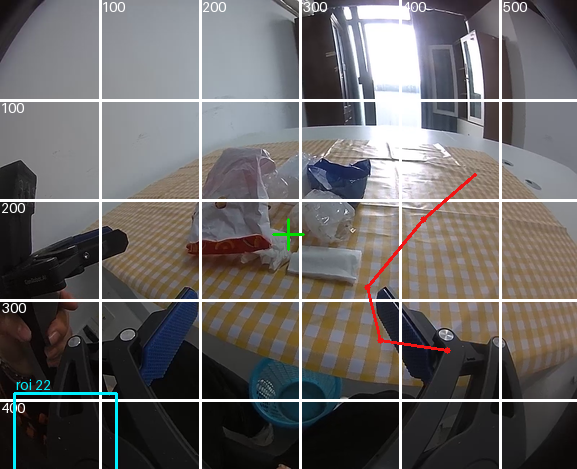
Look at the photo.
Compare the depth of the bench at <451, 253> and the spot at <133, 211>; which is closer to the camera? the bench at <451, 253>
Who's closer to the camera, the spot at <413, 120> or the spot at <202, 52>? the spot at <202, 52>
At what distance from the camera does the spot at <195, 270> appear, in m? 0.264 meters
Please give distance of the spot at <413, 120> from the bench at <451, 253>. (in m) 3.688 meters
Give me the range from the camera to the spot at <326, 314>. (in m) 0.186 meters
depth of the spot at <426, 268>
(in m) 0.206 meters
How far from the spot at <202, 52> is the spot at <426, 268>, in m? 1.377 meters
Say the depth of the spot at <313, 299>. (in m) 0.203 meters
